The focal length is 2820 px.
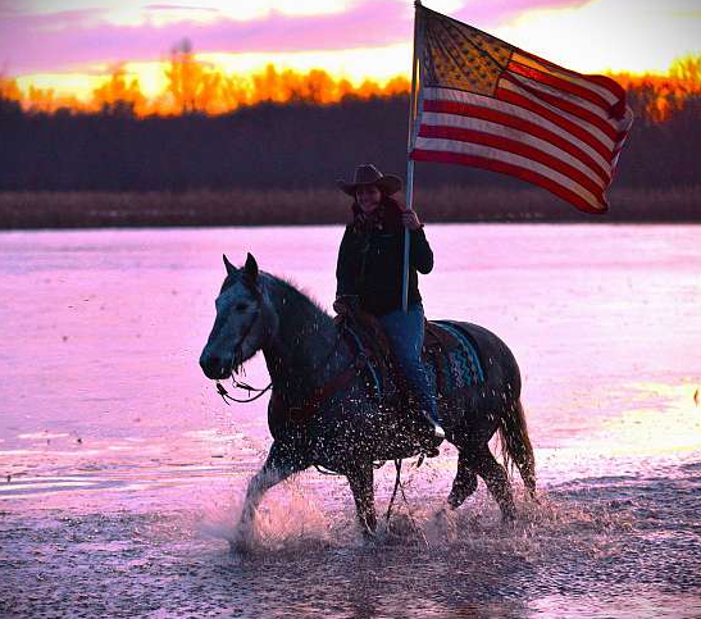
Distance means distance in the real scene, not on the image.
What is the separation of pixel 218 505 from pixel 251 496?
1.64 meters

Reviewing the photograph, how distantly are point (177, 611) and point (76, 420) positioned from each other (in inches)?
472

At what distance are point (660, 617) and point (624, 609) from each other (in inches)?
13.5

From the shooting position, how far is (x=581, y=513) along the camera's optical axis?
62.9ft

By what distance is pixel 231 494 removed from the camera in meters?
20.1

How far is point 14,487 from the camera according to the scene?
2078 cm

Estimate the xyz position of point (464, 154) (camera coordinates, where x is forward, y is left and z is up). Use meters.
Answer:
(19.82, -0.80, 1.09)

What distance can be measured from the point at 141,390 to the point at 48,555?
1327cm

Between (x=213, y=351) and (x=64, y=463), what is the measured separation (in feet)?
22.2

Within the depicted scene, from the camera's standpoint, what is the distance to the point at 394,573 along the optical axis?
1644 cm

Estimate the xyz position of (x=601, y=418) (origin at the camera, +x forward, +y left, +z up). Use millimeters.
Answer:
(26462, -2362, -1024)

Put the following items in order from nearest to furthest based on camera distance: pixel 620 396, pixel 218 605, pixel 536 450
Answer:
1. pixel 218 605
2. pixel 536 450
3. pixel 620 396

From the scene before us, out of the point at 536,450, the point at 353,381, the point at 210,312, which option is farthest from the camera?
the point at 210,312

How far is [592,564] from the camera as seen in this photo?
1672 centimetres

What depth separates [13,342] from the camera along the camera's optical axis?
38.6m

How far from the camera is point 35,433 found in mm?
25089

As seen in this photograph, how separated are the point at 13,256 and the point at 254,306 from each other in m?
57.0

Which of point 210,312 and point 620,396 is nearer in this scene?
point 620,396

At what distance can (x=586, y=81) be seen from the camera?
20617 mm

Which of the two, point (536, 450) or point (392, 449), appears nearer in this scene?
point (392, 449)

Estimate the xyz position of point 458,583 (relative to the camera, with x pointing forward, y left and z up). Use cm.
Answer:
(1591, -61, -155)

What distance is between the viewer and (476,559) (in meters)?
17.2
